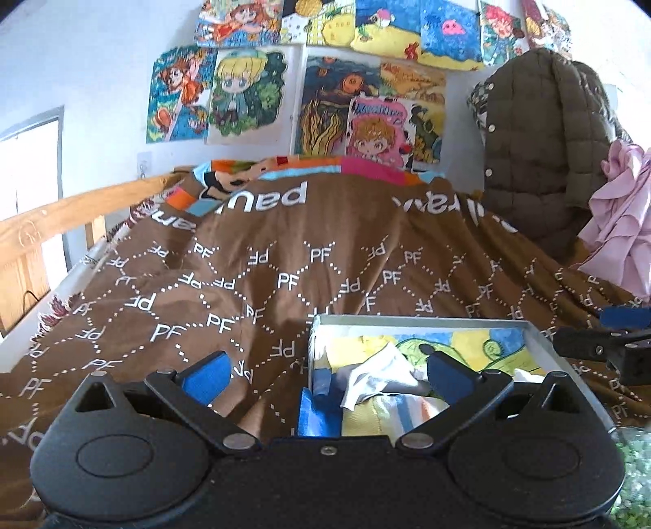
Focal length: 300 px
Q: Roughly how far is the crumpled white cloth at pixel x=379, y=374 from the brown blanket at pixel x=285, y=265 in the actual scene?
A: 23.9 centimetres.
Q: Roughly how far is the olive puffer jacket at pixel x=545, y=143 from the wooden rail at pixel x=81, y=212 in the actual scene?
A: 105.6 centimetres.
Q: Roughly how far is the spot at x=132, y=257 from the spot at x=448, y=353 in the actual scene?
A: 48.9 centimetres.
Q: Roughly how far is the spot at x=214, y=162 from the spot at x=471, y=91 in the actual scene?
A: 95.4 centimetres.
